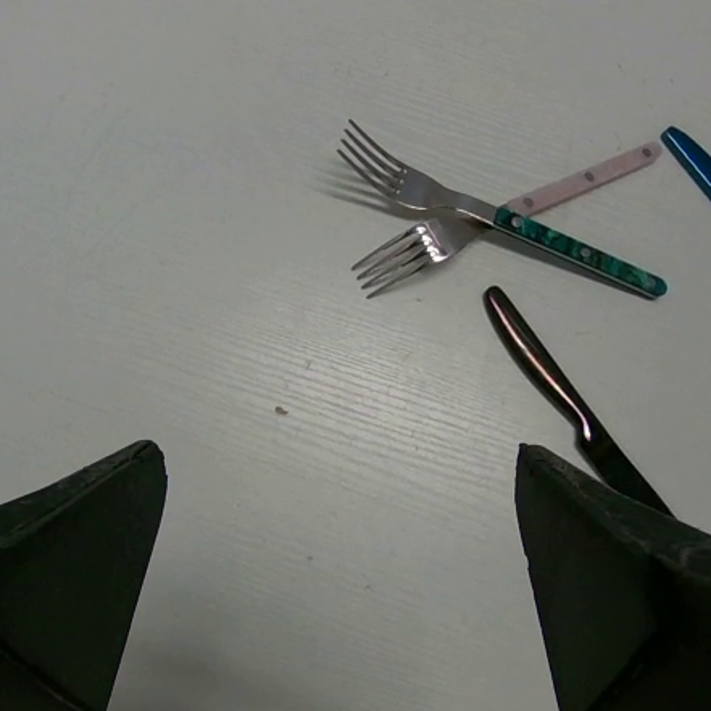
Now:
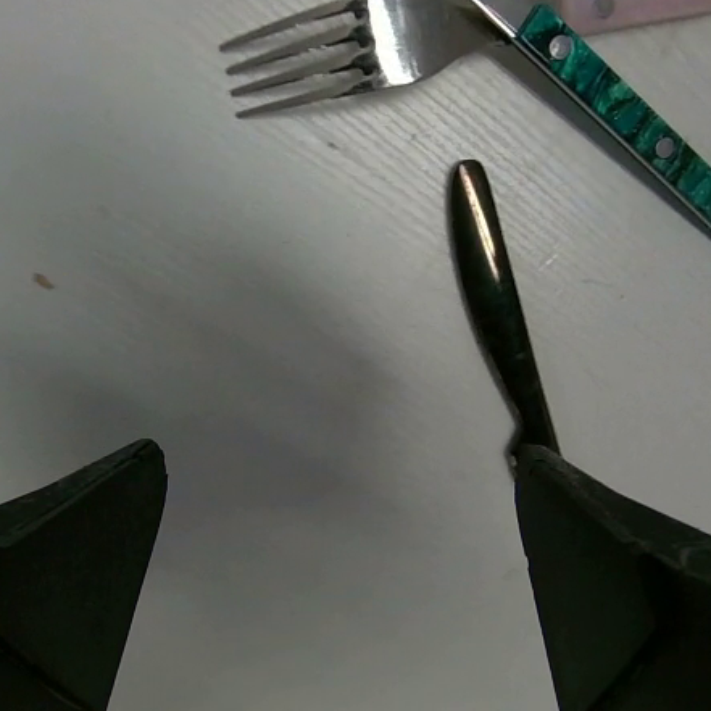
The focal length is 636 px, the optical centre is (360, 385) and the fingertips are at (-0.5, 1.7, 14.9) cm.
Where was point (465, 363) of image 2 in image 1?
[530, 397]
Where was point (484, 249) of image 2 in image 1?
[516, 328]
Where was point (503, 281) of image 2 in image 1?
[533, 342]
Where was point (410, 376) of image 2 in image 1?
[501, 414]
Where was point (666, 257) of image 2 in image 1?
[613, 309]
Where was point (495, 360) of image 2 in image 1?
[547, 389]
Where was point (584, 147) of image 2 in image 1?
[546, 267]
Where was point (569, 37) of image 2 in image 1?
[519, 217]
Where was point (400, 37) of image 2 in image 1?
[436, 240]
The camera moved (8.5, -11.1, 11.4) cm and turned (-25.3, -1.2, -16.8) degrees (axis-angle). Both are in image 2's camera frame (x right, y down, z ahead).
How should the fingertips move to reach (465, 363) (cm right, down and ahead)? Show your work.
Match in image 1: (530, 397)
Lens distortion: small
Without the rotation = (530, 397) rotated by (25.3, 1.2, 16.8) degrees = (590, 161)
Shift in y = 161 - 363 = -202 px
Pixels from centre = 161 - 385 = -224 px
Depth = (focal length × move down - pixels from centre × move ahead) / shift = (636 × (-11.1) - (-224) × 11.4) / (-202) = (-7059.6 - (-2553.6)) / (-202) = -4506 / (-202) = 22.3 cm
Right of the camera = (x - centre x) × depth / focal length = (465 - 360) × 22.3 / 636 = 3.7 cm
Down from the camera = (y - centre y) × depth / focal length = (363 - 385) × 22.3 / 636 = -0.8 cm
Offset = (right, down, depth) - fingertips = (3.7, -0.8, 22.3) - (-0.5, 1.7, 14.9) = (4.2, -2.5, 7.4) cm
Between the fingers? no
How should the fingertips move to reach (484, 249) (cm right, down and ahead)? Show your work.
Match in image 1: (516, 328)
Lens distortion: small
Without the rotation = (516, 328) rotated by (25.3, 1.2, 16.8) degrees = (609, 76)
Shift in y = 76 - 249 = -173 px
Pixels from centre = 76 - 385 = -309 px
Depth = (focal length × move down - pixels from centre × move ahead) / shift = (636 × (-11.1) - (-309) × 11.4) / (-173) = (-7059.6 - (-3522.6)) / (-173) = -3537 / (-173) = 20.4 cm
Right of the camera = (x - centre x) × depth / focal length = (484 - 360) × 20.4 / 636 = 4.0 cm
Down from the camera = (y - centre y) × depth / focal length = (249 - 385) × 20.4 / 636 = -4.4 cm
Offset = (right, down, depth) - fingertips = (4.0, -4.4, 20.4) - (-0.5, 1.7, 14.9) = (4.5, -6.1, 5.5) cm
Between the fingers? no
